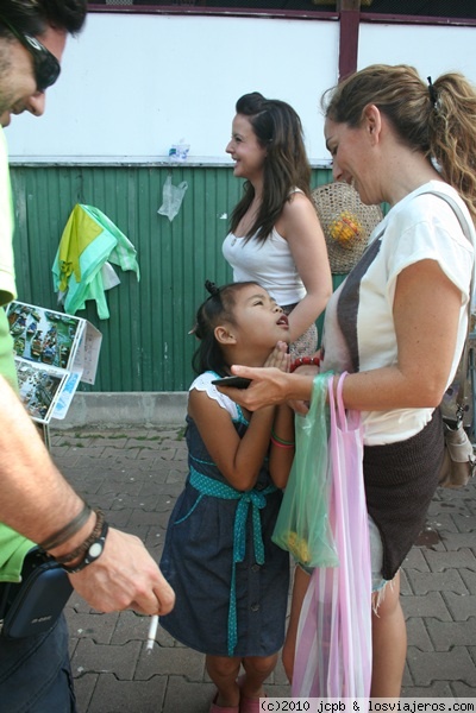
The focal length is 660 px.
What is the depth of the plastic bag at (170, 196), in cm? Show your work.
Edges: (184, 180), (170, 222)
Actual span ≈ 35.0 cm
Apparent span = √((184 - 170)² + (222 - 180)²) = 44 px
Depth = focal length × actual span / apparent span = 660 × 35.0 / 44 = 525.0 cm
